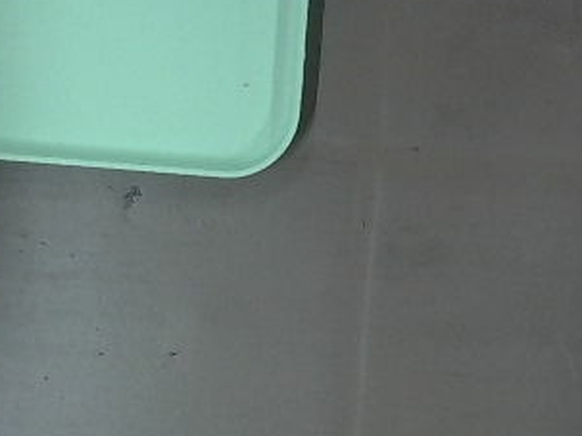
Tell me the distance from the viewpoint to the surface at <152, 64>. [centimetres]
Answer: 43.8 centimetres.
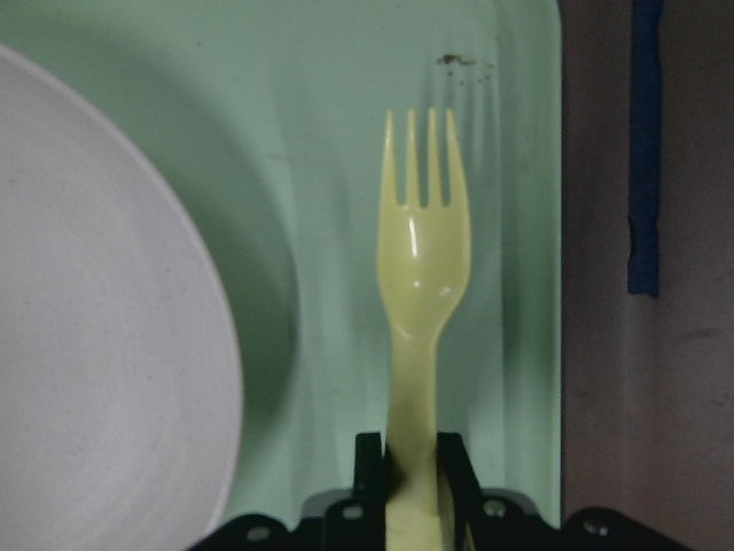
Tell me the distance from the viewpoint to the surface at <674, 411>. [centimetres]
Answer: 18.2 centimetres.
